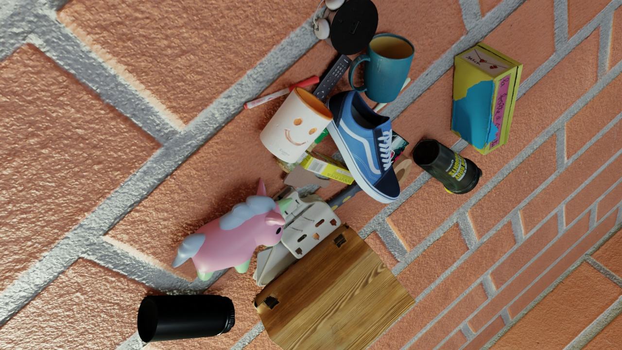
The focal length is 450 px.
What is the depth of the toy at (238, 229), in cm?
82.9
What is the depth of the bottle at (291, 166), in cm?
83.4
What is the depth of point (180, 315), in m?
0.873
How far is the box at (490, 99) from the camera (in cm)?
99.2
